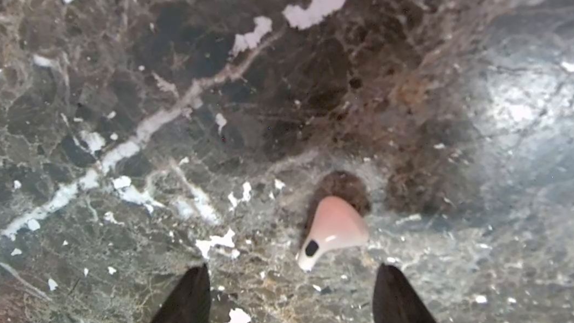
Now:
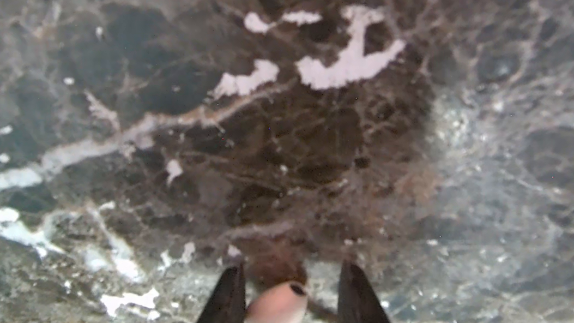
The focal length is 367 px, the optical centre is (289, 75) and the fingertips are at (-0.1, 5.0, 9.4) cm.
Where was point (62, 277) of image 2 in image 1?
[166, 228]
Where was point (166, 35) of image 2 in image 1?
[192, 16]
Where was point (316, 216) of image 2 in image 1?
[334, 139]
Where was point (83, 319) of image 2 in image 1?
[187, 265]
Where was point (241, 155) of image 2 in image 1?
[263, 98]
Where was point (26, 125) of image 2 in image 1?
[123, 107]
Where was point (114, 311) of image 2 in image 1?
[207, 254]
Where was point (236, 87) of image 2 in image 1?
[246, 43]
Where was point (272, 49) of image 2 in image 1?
[263, 6]
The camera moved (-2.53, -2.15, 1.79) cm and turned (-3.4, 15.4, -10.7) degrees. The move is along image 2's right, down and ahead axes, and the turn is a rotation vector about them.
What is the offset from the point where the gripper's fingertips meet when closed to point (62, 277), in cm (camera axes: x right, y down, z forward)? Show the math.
In image 1: (166, 228)
Lens distortion: small
With the camera's turn undone = (166, 228) rotated by (3.4, -15.4, 10.7) degrees = (18, 186)
Disparity in y = 186 - 277 = -91 px
Pixels from centre = 186 - 75 = 111 px
Depth = (focal length * move down - pixels from centre * move ahead) / disparity = (367 * (-2.15) - 111 * 1.79) / (-91) = (-789.05 - 198.69) / (-91) = -987.74 / (-91) = 10.9 cm
Right of the camera ~ -6.8 cm
Down from the camera ~ 5.6 cm
Offset = (right, down, depth) - fingertips = (-6.8, 5.6, 10.9) - (-0.1, 5.0, 9.4) = (-6.7, 0.6, 1.5) cm
Would closing now pinch that exact spot? no
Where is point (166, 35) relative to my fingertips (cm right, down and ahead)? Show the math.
In image 1: (192, 16)
Lens distortion: small
With the camera's turn undone = (192, 16) rotated by (3.4, -15.4, 10.7) degrees = (91, -44)
Disparity in y = -44 - 35 = -79 px
Pixels from centre = -44 - 75 = -119 px
Depth = (focal length * move down - pixels from centre * move ahead) / disparity = (367 * (-2.15) - (-119) * 1.79) / (-79) = (-789.05 - (-213.01)) / (-79) = -576.04 / (-79) = 7.3 cm
Right of the camera = (x - centre x) * depth / focal length = (166 - 289) * 7.3 / 367 = -2.4 cm
Down from the camera = (y - centre y) * depth / focal length = (35 - 75) * 7.3 / 367 = -0.8 cm
Offset = (right, down, depth) - fingertips = (-2.4, -0.8, 7.3) - (-0.1, 5.0, 9.4) = (-2.3, -5.8, -2.1) cm
Would closing now pinch that exact spot? no
